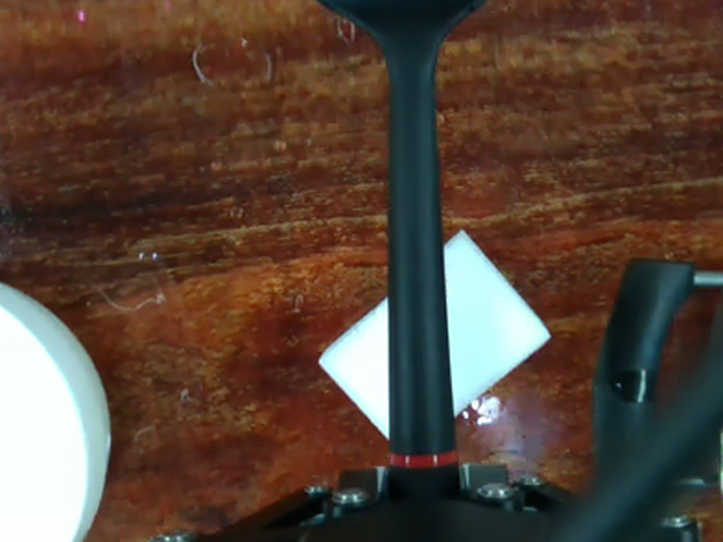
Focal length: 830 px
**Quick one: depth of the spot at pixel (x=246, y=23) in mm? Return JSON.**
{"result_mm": 382}

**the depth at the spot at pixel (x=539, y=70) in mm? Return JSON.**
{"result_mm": 378}

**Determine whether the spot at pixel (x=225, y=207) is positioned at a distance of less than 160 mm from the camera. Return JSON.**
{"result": false}

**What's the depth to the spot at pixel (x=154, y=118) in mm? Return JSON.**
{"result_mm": 392}

